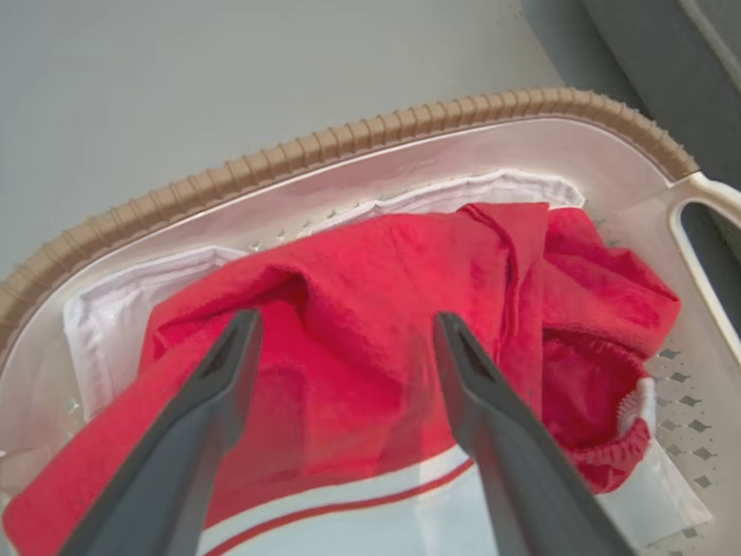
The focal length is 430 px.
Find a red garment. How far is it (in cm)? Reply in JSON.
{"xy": [562, 303], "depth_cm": 19.0}
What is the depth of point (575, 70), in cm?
39.0
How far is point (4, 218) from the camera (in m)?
0.276
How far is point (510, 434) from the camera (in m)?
0.069
